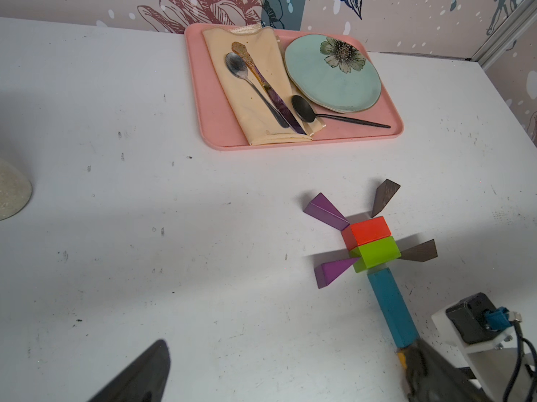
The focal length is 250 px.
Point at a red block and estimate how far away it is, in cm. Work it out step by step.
Location: (365, 231)
Opposite edges: (344, 239), (386, 224)
Apparent size = sqrt((386 - 344)**2 + (239 - 224)**2) = 45 px
Actual size ~ 6.5 cm
Depth = focal length * actual size / apparent size = 250 * 6.5 / 45 = 36.1 cm
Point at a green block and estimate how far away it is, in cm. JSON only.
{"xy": [380, 251], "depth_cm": 33.6}
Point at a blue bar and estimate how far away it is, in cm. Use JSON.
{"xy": [401, 325], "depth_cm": 31.7}
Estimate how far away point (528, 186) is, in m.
0.52
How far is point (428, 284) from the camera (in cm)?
37.0
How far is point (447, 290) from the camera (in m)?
0.37
